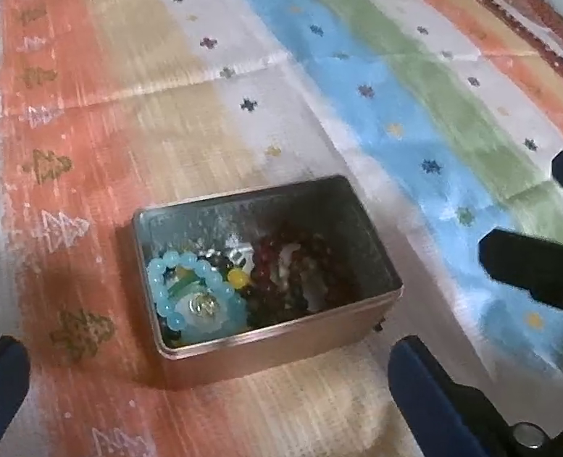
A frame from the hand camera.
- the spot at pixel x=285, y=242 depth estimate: 314 mm
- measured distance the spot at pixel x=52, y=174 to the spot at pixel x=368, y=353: 271 mm
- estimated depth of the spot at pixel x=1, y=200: 290 mm
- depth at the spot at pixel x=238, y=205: 275 mm
